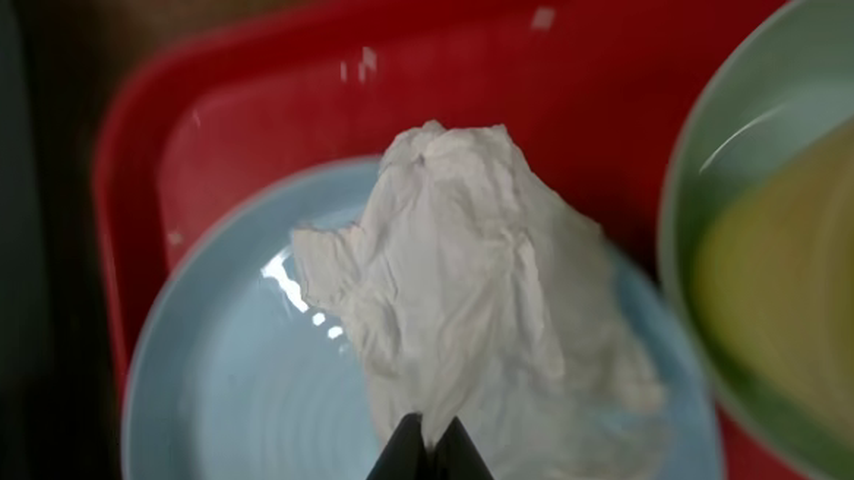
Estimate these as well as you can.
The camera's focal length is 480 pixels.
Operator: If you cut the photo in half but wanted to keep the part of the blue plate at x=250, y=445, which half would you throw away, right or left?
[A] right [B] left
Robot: [A] right
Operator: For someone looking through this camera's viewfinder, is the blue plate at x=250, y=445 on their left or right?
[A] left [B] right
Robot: [A] left
